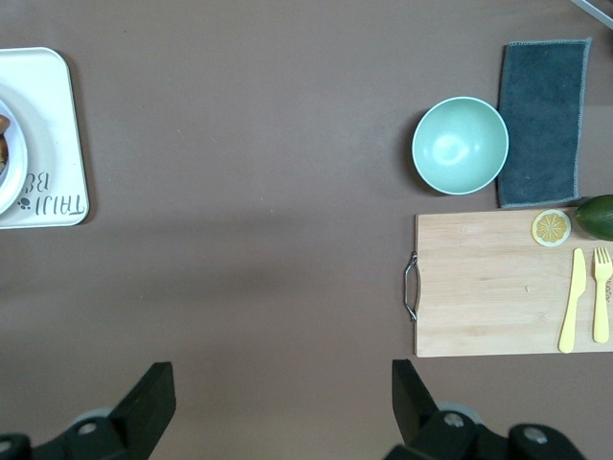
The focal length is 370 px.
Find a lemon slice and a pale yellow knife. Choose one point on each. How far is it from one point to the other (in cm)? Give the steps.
Lemon slice: pixel (552, 224), depth ~ 56.5 cm
Pale yellow knife: pixel (578, 278), depth ~ 58.0 cm
Gap in the image plane ~ 9.9 cm
Depth gap = 58.0 - 56.5 = 1.5 cm
Straight-line distance = sqrt(gap in the image plane**2 + depth gap**2) = sqrt(9.9**2 + 1.5**2) = 10.0 cm
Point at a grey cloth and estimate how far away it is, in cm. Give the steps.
Location: (543, 72)
Opposite edges: (535, 204), (547, 41)
Span in pixels = sqrt((547 - 535)**2 + (204 - 41)**2) = 163 px
Real span ~ 23.8 cm
Distance = focal length * real span / span in pixels = 370 * 23.8 / 163 = 54.0 cm
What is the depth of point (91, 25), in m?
0.546
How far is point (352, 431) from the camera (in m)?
0.642
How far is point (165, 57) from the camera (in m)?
0.550
